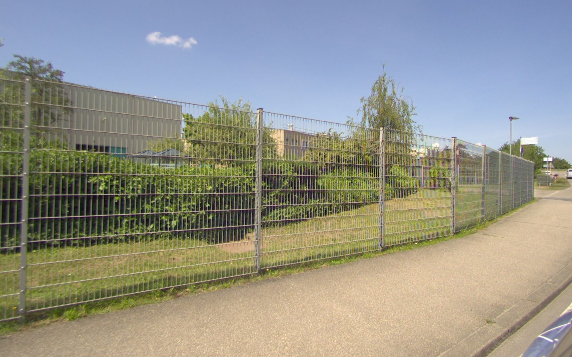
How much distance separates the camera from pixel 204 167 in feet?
23.7

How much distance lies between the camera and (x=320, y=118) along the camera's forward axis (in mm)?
4941

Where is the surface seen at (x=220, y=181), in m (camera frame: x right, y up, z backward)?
(-1.27, -0.06, -6.35)

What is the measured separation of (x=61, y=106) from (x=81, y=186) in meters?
36.1

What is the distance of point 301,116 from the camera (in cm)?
468

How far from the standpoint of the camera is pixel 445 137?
22.7ft

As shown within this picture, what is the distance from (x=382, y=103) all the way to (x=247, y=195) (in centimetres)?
1835

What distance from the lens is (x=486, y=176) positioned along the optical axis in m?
9.09

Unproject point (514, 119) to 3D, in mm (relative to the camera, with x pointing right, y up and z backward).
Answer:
(14948, 3692, -21693)

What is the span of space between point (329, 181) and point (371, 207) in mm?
1431

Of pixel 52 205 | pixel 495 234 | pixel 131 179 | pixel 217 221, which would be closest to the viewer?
pixel 52 205

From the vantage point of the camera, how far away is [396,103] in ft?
79.3

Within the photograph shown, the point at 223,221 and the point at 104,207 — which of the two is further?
the point at 223,221

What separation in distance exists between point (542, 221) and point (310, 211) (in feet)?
22.8

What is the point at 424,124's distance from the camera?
76.2 ft

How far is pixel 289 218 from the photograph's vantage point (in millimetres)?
7404

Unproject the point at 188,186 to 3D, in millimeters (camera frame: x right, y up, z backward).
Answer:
(-1859, -148, -6306)

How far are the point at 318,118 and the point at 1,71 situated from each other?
861 centimetres

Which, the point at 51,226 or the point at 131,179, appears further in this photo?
the point at 131,179

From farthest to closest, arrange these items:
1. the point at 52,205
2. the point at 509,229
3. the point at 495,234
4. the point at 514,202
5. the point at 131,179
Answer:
1. the point at 514,202
2. the point at 509,229
3. the point at 495,234
4. the point at 131,179
5. the point at 52,205

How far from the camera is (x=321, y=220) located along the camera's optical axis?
303 inches

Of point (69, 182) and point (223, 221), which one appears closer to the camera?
point (69, 182)

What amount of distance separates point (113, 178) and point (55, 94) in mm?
37617
